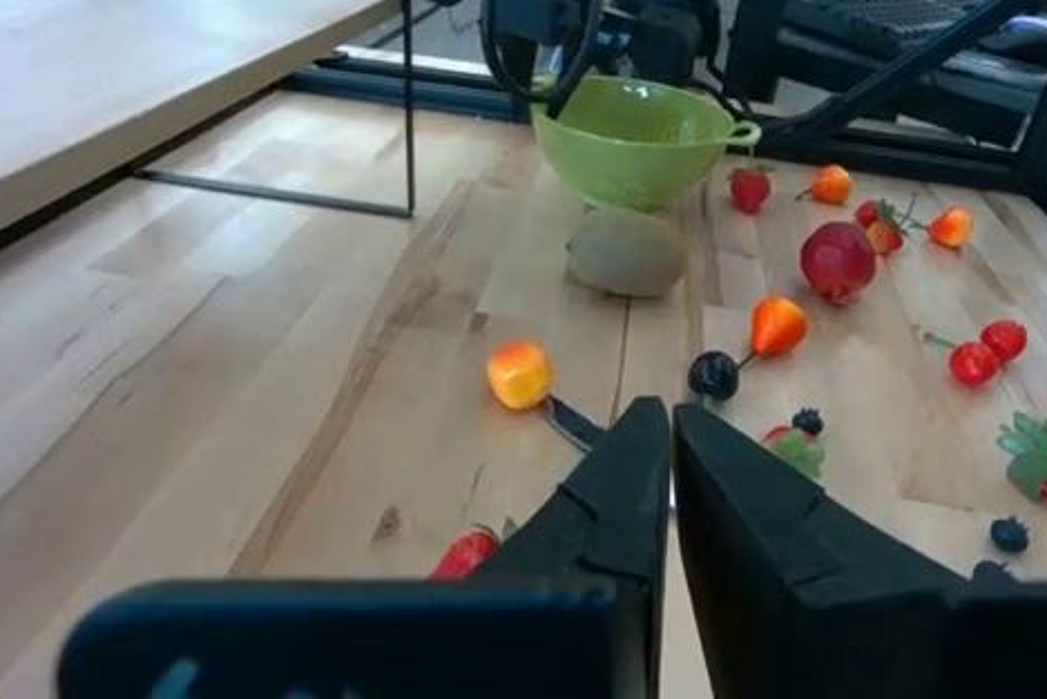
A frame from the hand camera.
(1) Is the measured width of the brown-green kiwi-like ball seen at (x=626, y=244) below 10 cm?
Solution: yes
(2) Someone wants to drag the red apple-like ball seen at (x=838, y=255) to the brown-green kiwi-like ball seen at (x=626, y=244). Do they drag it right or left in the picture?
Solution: left
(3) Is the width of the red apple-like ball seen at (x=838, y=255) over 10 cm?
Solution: no
